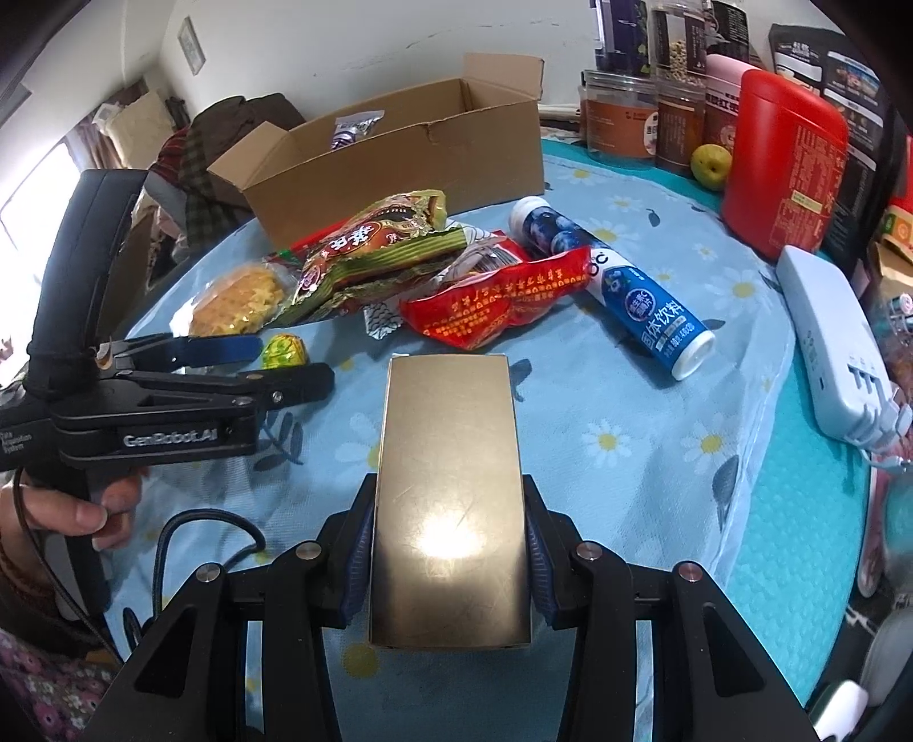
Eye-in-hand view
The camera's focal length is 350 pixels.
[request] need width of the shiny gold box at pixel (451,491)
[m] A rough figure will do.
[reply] 0.04 m
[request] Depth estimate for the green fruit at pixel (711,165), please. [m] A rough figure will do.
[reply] 0.22 m
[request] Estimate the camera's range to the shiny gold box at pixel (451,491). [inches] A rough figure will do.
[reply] 4 in
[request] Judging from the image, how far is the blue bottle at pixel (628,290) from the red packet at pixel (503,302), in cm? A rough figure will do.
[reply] 6 cm
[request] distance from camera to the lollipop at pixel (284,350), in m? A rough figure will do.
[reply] 0.18 m
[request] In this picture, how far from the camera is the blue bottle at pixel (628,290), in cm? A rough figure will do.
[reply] 14 cm
